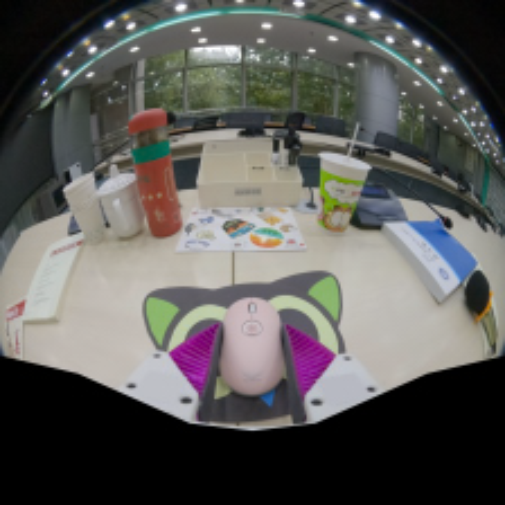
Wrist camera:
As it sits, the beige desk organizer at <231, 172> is 4.4 in tall.
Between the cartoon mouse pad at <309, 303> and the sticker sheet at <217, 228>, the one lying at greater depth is the sticker sheet.
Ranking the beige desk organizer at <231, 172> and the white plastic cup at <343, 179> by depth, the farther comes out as the beige desk organizer.
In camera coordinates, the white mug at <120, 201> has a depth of 10.5 in.
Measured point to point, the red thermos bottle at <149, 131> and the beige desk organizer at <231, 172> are 8.3 in apart.
